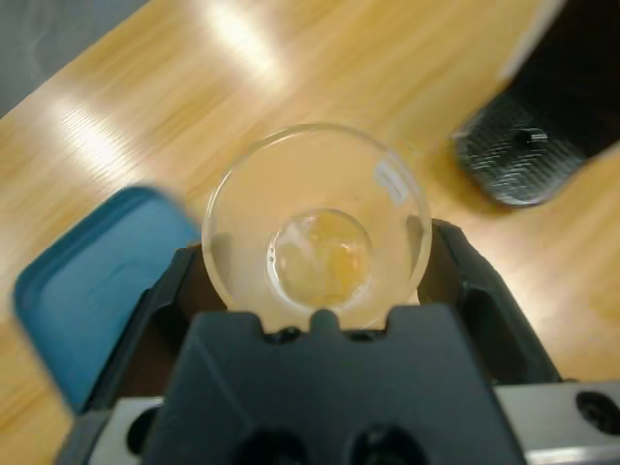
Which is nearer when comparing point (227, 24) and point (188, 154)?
point (188, 154)

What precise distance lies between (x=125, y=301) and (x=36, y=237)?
0.376ft

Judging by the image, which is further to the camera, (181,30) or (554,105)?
(181,30)

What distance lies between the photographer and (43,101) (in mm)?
287

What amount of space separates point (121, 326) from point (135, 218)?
0.093 meters

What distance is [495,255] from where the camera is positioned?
22.8 cm

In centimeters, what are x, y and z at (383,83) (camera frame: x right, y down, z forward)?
(6.1, -15.3, 26.3)

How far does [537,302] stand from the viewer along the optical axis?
0.220 metres

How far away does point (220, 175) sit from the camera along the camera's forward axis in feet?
0.844

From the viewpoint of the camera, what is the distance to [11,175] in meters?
0.274

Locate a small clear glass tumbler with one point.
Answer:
[318, 224]

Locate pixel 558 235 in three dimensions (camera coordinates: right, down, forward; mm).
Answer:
(193, -12, 228)

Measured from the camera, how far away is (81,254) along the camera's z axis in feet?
0.822

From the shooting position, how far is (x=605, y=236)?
224mm

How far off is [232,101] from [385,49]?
15.1cm

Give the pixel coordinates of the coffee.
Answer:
(322,255)

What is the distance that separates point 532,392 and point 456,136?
0.220 m

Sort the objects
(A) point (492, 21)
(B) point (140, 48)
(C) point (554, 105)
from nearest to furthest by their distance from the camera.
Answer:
(C) point (554, 105), (A) point (492, 21), (B) point (140, 48)

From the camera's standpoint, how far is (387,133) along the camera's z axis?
0.253m
